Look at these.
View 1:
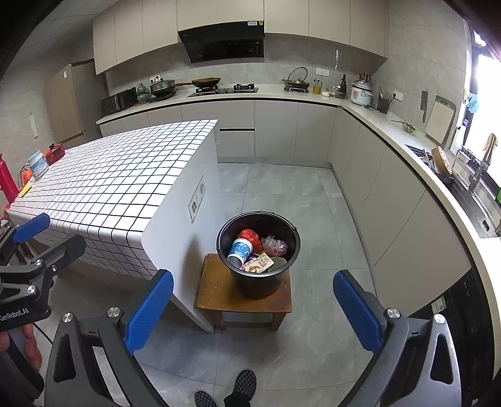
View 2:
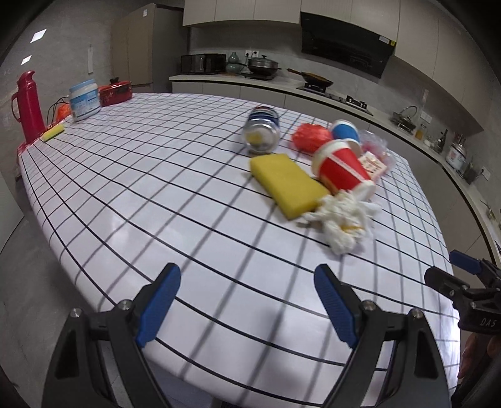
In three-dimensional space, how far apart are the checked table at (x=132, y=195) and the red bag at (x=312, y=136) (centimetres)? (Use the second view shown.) They're about 29.2 cm apart.
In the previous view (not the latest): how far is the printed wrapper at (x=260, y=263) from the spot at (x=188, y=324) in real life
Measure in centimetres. The distance is about 71.4 cm.
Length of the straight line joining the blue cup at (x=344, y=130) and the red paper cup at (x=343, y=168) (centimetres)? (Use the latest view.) 16.8 cm or so.
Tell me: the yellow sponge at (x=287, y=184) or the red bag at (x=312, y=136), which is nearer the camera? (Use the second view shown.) The yellow sponge is closer.
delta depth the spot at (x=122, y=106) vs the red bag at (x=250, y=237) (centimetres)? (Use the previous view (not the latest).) Around 110.3 cm, I think.
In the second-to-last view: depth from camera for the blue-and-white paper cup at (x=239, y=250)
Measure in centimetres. Estimated at 59.1 cm.
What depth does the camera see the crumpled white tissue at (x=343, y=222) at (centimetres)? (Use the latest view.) Depth: 17.7 cm.
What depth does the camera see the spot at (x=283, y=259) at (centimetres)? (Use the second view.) Approximately 17.4 cm.
